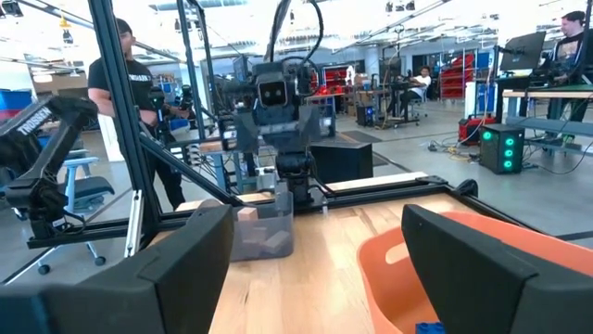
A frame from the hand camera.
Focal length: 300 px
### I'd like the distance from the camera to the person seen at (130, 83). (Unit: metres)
That's 0.643 m.

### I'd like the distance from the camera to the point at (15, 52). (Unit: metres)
That's 4.057 m.

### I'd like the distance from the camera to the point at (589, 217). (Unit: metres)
That's 2.044 m.

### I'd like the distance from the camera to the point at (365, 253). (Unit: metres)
That's 0.328 m.

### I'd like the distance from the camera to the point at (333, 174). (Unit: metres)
That's 2.608 m.

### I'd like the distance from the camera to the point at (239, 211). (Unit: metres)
That's 0.606 m.

